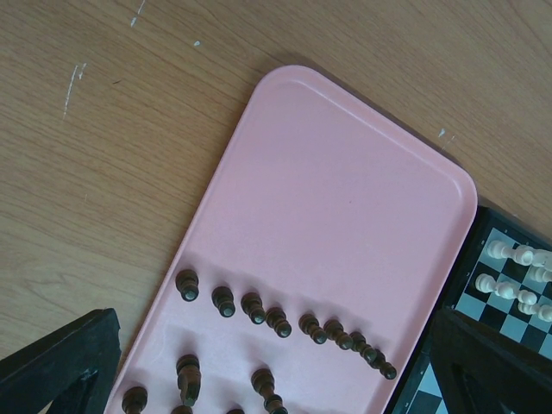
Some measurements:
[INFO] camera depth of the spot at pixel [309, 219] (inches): 10.3
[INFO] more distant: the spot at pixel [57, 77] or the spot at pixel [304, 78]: spot at pixel [304, 78]
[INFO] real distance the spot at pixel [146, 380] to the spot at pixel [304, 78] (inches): 9.6
